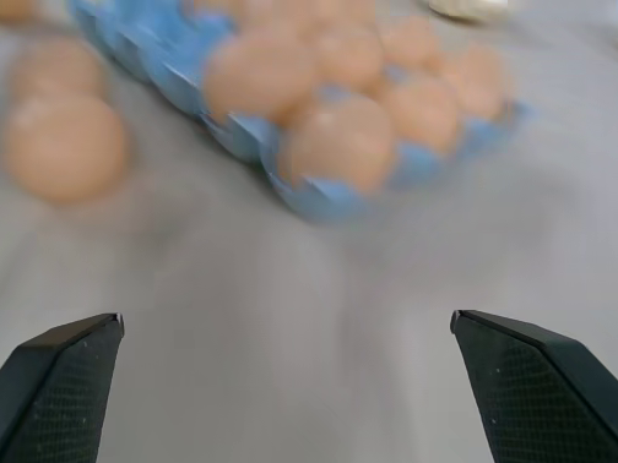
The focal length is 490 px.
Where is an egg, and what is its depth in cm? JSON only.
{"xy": [66, 146], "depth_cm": 18.3}
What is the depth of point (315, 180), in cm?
18.3
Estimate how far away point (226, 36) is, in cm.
24.9
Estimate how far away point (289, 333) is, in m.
0.163
